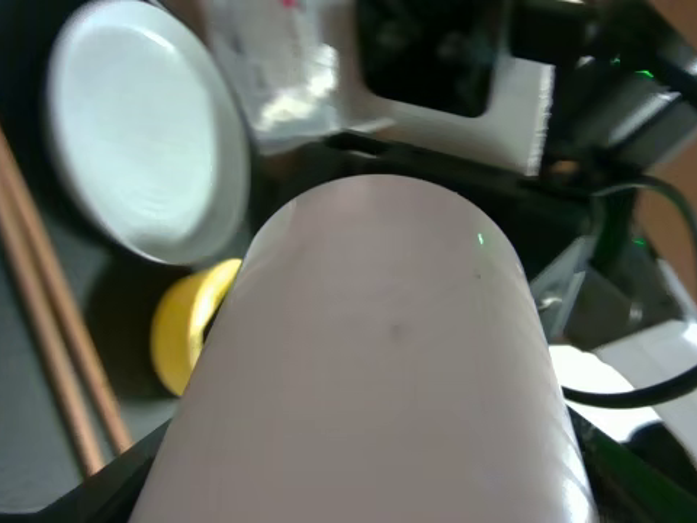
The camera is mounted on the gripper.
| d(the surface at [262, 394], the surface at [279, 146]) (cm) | 50 |
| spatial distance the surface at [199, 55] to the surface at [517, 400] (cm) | 41 |
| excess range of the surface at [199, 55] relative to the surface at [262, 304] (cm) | 32 |
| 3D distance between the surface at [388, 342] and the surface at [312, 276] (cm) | 2 |
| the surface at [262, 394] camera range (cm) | 6 |
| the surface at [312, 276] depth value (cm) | 8 |
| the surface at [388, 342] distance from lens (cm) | 7 |
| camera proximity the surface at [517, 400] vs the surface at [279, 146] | surface at [517, 400] |
